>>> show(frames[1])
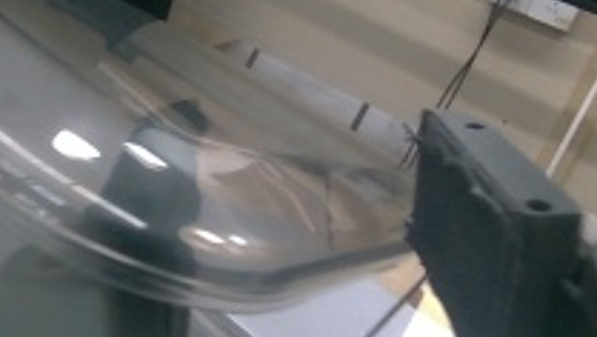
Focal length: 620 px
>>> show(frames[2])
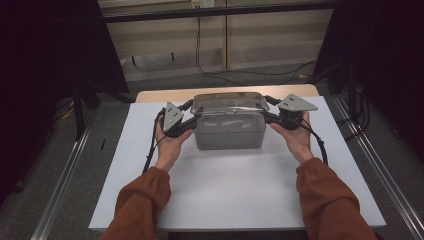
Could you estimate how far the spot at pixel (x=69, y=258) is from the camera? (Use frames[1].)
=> ~0.07 metres.
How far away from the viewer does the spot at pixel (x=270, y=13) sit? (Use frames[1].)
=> ~1.61 metres.
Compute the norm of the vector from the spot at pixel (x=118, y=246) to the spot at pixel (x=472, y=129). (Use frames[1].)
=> ~0.05 metres.
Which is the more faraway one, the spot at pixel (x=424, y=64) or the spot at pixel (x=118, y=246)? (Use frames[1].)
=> The spot at pixel (x=424, y=64).
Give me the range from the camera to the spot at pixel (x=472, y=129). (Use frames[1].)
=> ~0.09 metres.
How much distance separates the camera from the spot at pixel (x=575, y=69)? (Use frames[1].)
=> ~1.27 metres.
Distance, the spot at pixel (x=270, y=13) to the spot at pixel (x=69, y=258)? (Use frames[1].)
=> ~1.60 metres.
